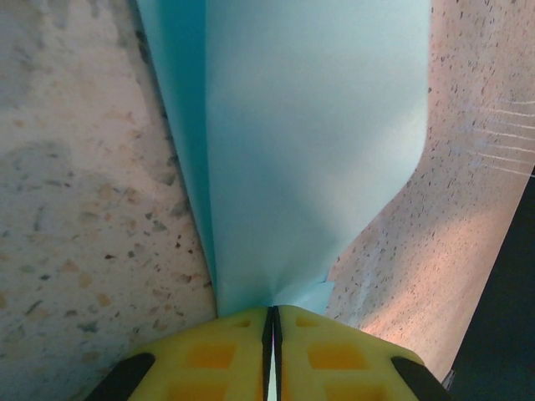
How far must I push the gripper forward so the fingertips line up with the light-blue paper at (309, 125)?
About 1.4 centimeters, forward only.
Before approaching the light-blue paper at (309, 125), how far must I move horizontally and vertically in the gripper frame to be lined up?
Move 0.9 centimeters to the right and 5.2 centimeters up.
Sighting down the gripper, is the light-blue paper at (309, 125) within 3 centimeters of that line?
no
